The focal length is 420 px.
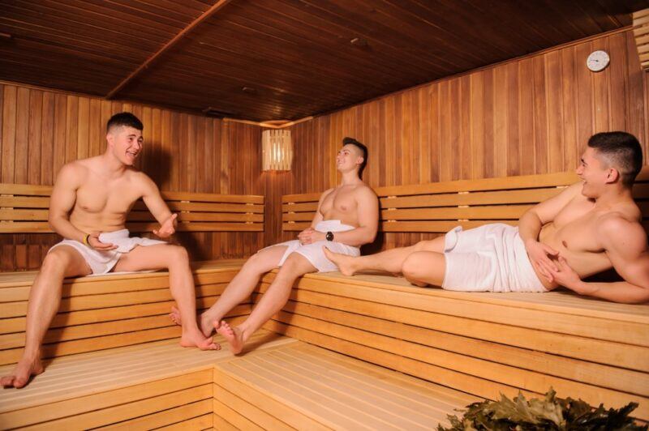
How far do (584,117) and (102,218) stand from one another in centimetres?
309

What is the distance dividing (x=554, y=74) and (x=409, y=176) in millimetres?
1222

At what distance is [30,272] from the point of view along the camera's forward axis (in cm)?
315

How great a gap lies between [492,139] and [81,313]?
9.42 feet

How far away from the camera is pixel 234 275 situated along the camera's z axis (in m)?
3.22

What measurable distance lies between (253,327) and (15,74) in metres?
2.66

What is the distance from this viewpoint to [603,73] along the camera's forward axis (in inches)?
94.8

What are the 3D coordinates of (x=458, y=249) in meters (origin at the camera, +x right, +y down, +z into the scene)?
(0.71, 0.18, 2.20)

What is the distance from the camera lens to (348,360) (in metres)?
2.29

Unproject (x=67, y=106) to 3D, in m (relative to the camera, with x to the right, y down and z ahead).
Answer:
(-2.17, -0.92, 3.51)

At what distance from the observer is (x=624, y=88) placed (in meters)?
2.33

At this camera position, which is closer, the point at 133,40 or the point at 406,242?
the point at 133,40

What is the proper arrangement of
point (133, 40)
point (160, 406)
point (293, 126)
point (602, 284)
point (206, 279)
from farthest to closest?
point (293, 126) > point (206, 279) > point (133, 40) > point (160, 406) > point (602, 284)

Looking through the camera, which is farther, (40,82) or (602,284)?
(40,82)

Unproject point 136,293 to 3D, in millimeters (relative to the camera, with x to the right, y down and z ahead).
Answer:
(-1208, 503, 2674)

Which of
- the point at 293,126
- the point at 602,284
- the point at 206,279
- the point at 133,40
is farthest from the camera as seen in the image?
the point at 293,126

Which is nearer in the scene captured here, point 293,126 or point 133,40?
point 133,40

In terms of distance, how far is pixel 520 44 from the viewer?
101 inches

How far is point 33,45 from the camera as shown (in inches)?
103

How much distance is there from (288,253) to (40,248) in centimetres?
209

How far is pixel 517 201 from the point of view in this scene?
268cm

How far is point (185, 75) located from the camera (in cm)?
318

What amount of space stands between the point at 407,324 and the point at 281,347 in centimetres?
86
